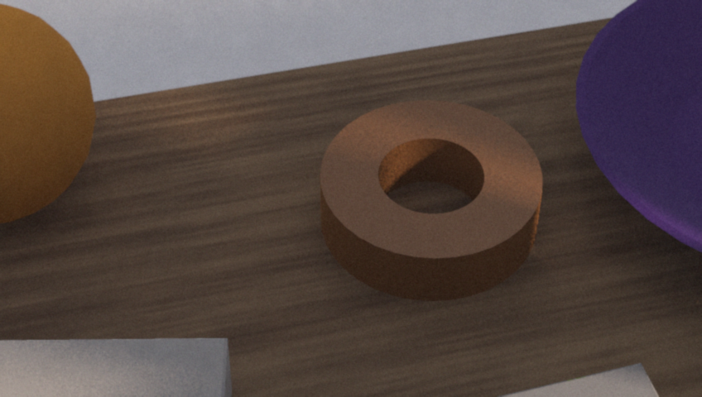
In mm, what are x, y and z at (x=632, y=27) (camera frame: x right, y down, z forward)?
(93, -57, 499)

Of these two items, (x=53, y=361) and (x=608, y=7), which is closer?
(x=53, y=361)

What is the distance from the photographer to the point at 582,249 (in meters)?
0.46

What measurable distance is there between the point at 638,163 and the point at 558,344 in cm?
6.9

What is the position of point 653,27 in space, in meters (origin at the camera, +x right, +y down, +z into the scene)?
(0.101, -0.057, 0.503)

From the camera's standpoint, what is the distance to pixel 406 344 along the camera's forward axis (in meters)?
0.43

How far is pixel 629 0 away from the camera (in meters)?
1.70

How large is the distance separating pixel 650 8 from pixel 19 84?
0.21 m

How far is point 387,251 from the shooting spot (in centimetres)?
43.1

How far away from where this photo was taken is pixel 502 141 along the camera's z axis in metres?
0.46

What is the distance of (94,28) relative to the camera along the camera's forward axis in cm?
166.0

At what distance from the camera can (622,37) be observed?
1.627 ft

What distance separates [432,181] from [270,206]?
0.171 feet

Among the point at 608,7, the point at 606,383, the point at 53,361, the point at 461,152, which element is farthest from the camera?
the point at 608,7

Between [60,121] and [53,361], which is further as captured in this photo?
[60,121]

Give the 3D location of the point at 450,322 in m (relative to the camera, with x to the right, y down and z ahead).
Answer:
(0.029, 0.036, 0.437)

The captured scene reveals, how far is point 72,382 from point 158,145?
0.382 ft

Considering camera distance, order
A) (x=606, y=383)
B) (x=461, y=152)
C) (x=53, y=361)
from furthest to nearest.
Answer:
(x=461, y=152) → (x=53, y=361) → (x=606, y=383)

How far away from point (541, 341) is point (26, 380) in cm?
14.5

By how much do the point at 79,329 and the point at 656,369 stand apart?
0.17 meters

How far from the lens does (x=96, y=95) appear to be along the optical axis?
1.58 meters

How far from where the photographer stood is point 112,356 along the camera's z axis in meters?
0.40
